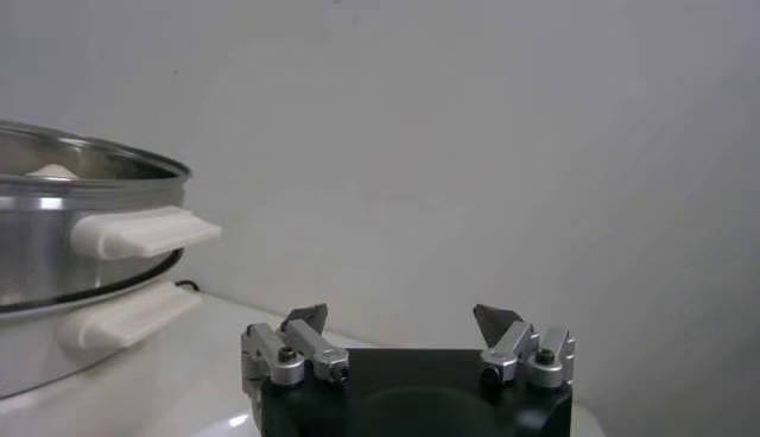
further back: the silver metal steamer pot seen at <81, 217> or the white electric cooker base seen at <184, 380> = the white electric cooker base
